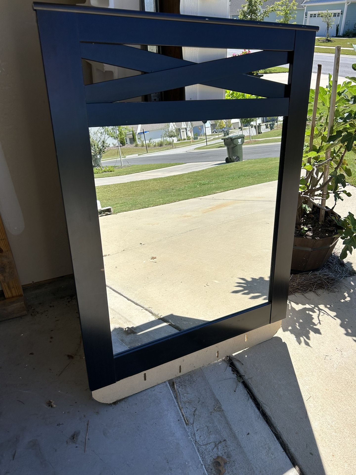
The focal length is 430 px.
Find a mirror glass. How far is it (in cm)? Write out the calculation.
Position in the image: (184, 221)
Opposite edges: (150, 341), (214, 120)
Size in pixels = √((214 - 150)² + (341 - 120)²) = 230 px
Physical size ≈ 84.5 cm
Depth = focal length · physical size / size in pixels = 430 · 84.5 / 230 = 158.0 cm
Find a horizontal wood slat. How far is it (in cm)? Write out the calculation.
Position in the image: (183, 33)
Opposite edges: (78, 27), (295, 37)
Size in pixels = √((295 - 78)² + (37 - 27)²) = 217 px
Physical size ≈ 64.4 cm
Depth = focal length · physical size / size in pixels = 430 · 64.4 / 217 = 127.6 cm
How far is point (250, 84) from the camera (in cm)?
143.2
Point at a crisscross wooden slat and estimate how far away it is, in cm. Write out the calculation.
Position in the image: (193, 77)
Opposite edges: (85, 91), (284, 62)
Size in pixels = √((284 - 85)² + (91 - 62)²) = 201 px
Physical size ≈ 62.6 cm
Depth = focal length · physical size / size in pixels = 430 · 62.6 / 201 = 133.9 cm
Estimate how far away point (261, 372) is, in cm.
170.5
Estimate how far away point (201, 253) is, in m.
1.685
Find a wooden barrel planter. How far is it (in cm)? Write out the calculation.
Position in the image: (312, 252)
Opposite edges: (292, 263), (339, 236)
Size in pixels = √((339 - 292)² + (263 - 236)²) = 54 px
Physical size ≈ 30.3 cm
Depth = focal length · physical size / size in pixels = 430 · 30.3 / 54 = 241.3 cm
